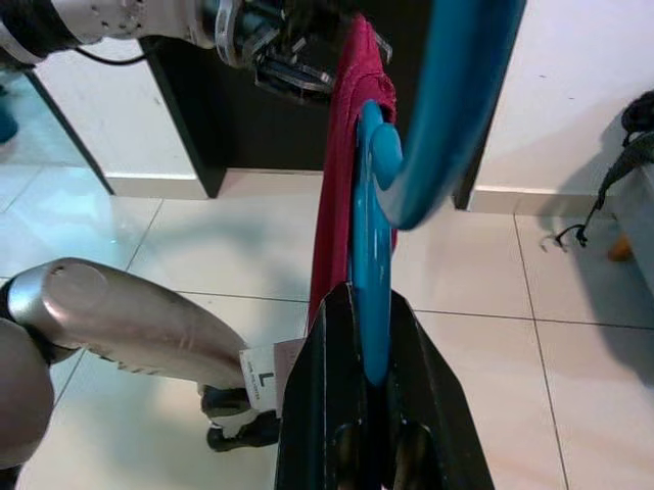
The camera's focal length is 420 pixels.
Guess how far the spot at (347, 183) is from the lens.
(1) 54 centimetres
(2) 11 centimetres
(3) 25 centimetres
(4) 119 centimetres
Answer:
2
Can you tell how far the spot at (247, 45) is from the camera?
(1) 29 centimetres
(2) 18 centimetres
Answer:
1
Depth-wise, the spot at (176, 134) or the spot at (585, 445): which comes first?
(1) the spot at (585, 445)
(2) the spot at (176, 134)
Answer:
1
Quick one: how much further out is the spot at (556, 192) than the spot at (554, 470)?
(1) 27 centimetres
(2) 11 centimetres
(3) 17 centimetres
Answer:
1
